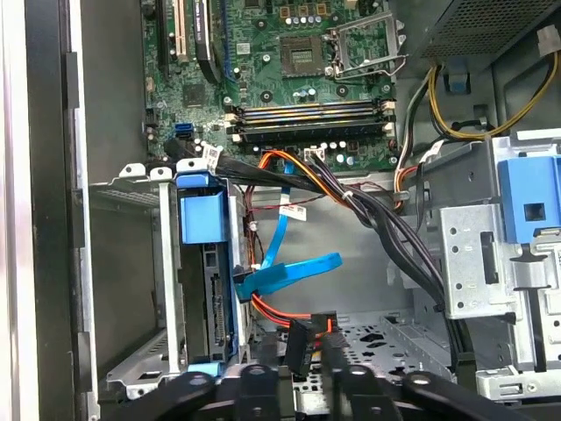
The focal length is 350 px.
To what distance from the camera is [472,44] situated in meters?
0.295

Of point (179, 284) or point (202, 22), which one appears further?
point (202, 22)

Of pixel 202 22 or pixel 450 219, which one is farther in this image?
pixel 202 22

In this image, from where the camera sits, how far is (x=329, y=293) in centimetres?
34.9

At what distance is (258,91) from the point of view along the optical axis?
343 millimetres

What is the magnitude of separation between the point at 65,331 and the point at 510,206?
0.792ft

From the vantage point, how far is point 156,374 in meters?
0.206

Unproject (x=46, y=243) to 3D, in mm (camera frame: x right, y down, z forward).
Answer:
(-120, 15, 178)

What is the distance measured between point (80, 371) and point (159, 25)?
0.314 metres

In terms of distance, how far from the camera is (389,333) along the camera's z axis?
0.304 metres

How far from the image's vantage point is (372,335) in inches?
11.85

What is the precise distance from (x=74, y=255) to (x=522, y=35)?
1.210 feet

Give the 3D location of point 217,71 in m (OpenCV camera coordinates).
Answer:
(-0.054, -0.128, 0.309)

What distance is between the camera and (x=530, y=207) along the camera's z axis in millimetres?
183

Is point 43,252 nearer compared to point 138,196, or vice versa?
point 43,252

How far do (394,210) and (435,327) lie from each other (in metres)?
0.105

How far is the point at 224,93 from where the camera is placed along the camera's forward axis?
1.126 ft

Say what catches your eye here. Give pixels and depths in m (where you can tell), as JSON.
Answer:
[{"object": "drive cage", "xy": [188, 289], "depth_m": 0.198}, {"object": "black cable plug", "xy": [298, 345]}]
